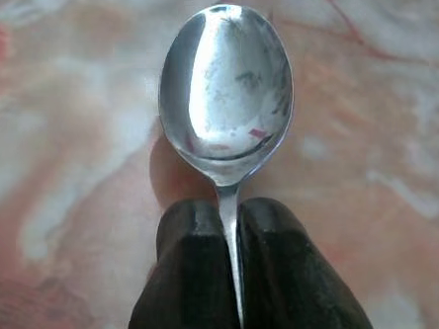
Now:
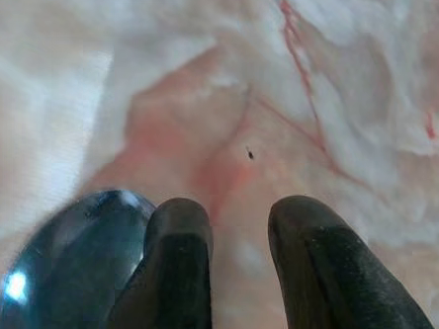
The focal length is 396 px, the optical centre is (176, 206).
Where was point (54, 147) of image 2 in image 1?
[121, 107]
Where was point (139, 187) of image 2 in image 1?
hidden
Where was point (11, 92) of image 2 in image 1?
[77, 78]
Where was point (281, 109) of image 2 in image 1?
[307, 21]
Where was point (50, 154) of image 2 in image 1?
[120, 113]
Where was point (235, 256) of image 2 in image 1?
[300, 151]
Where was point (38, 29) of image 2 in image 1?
[82, 28]
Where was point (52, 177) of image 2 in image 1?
[126, 128]
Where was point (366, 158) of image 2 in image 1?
[410, 37]
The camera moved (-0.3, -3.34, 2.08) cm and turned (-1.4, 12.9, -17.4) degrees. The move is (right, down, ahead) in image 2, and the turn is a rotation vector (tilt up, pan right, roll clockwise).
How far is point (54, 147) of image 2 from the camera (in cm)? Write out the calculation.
In image 1: (121, 107)
Lens distortion: small
Corrected for the turn = (121, 107) rotated by (1.4, -12.9, 17.4) degrees = (63, 65)
Shift in y = 65 - 147 = -82 px
Pixels from centre = 65 - 206 = -141 px
Depth = (focal length * move down - pixels from centre * move ahead) / shift = (396 * (-3.34) - (-141) * 2.08) / (-82) = (-1322.64 - (-293.28)) / (-82) = -1029.36 / (-82) = 12.6 cm
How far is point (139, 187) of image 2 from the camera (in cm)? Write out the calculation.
In image 1: hidden, so can't triangulate
Depth ≈ 13.5 cm
